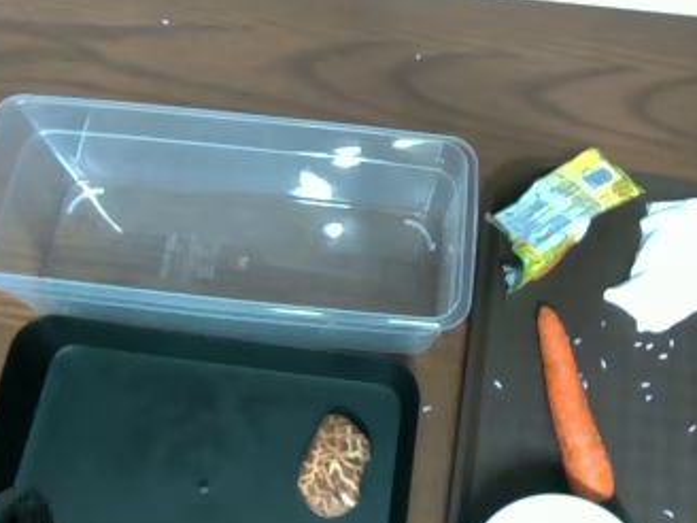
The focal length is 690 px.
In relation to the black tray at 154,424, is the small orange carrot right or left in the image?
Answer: Right.
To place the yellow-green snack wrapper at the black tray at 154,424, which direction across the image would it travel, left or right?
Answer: Left.
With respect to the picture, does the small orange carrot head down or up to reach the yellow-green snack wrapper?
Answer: Up.
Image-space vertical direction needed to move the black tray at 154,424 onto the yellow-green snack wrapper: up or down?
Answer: Up.
